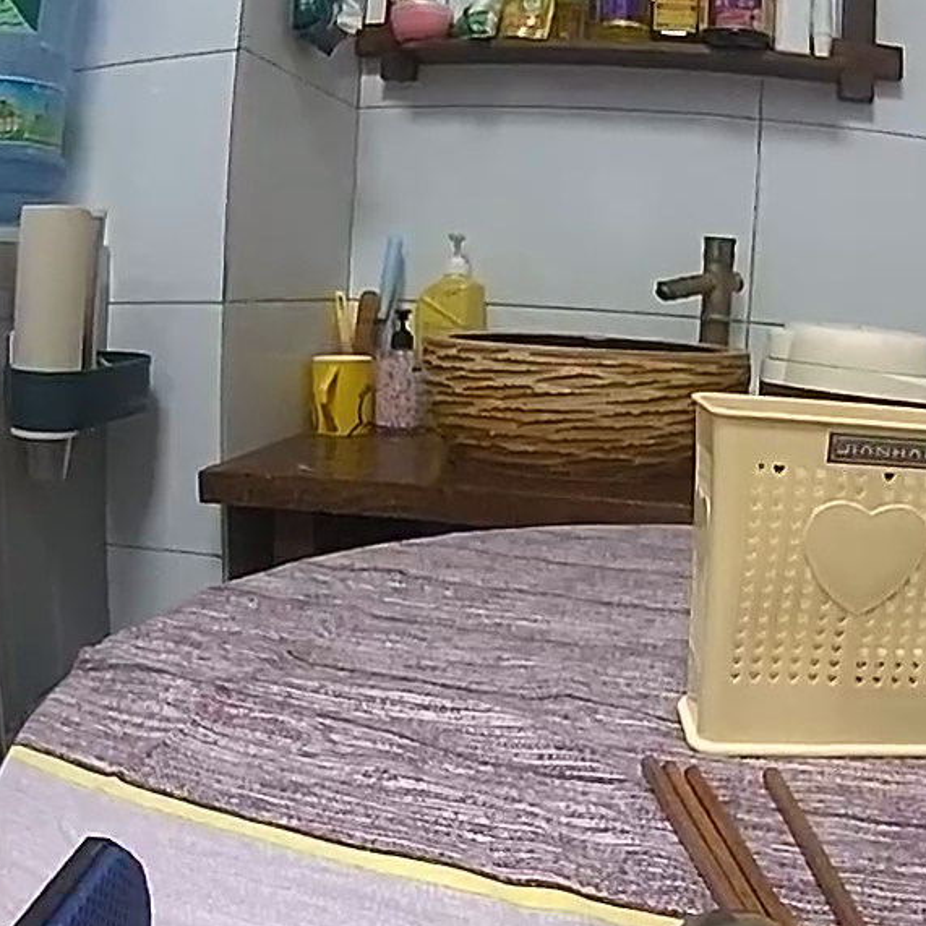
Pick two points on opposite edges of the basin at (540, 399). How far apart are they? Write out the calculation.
Physical span ~ 14.2 cm
Edge pixels: (578, 471), (586, 335)
Span in the image = sqrt((586 - 578)**2 + (471 - 335)**2) = 136 px
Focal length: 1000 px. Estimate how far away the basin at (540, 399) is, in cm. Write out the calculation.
Distance from the camera = focal length * physical span / span in the image = 1000 * 14.2 / 136 = 104.4 cm
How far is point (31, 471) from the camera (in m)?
0.94
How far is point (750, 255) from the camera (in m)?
1.36
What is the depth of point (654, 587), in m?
0.69
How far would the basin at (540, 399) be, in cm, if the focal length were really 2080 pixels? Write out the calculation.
Distance from the camera = focal length * physical span / span in the image = 2080 * 14.2 / 136 = 217.2 cm
